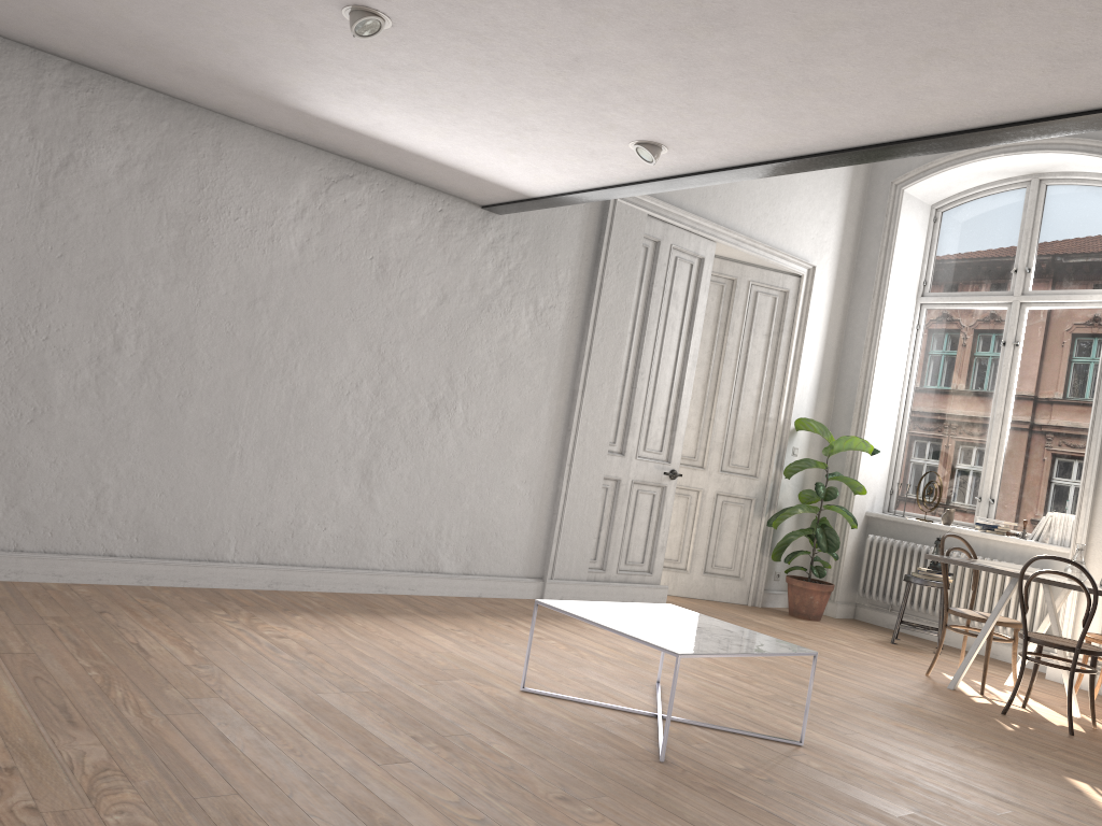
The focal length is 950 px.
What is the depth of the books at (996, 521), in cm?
756.2
